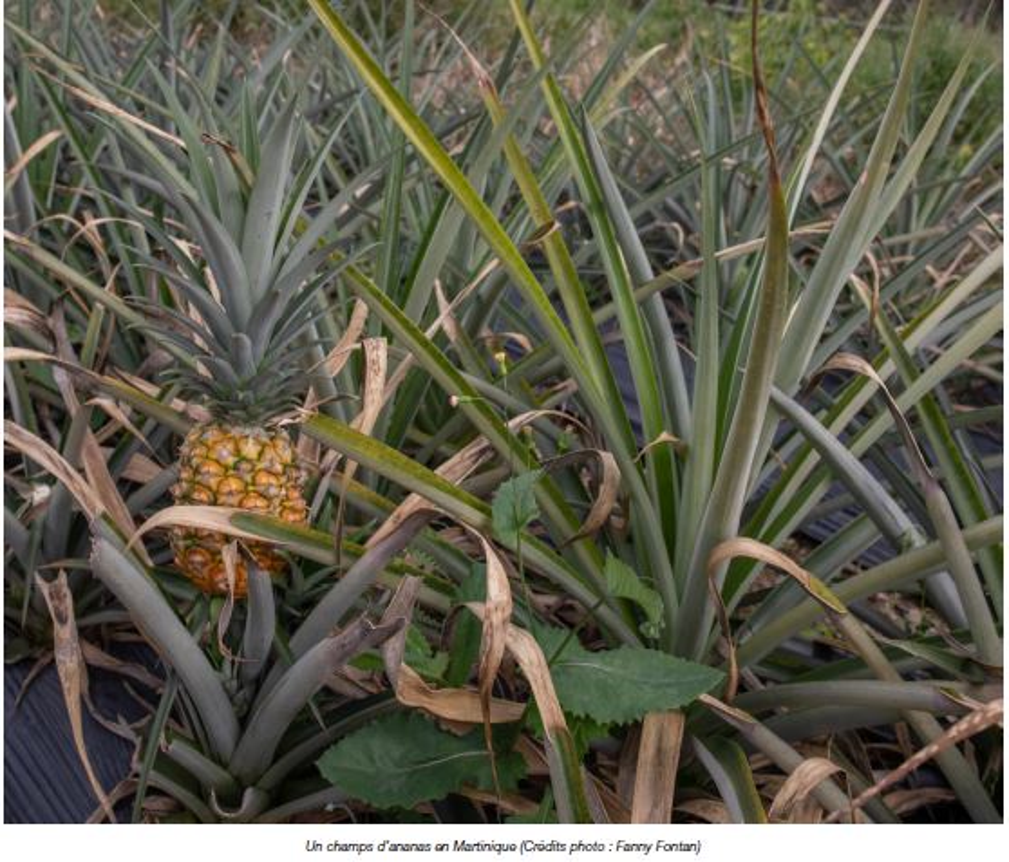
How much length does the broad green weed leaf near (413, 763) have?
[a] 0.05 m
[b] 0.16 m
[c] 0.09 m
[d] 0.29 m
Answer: [b]
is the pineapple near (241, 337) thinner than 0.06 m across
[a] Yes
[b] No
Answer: [b]
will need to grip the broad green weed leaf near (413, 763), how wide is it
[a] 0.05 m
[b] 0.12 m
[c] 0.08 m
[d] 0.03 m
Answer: [c]
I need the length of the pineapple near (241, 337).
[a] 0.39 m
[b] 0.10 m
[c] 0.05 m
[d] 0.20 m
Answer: [a]
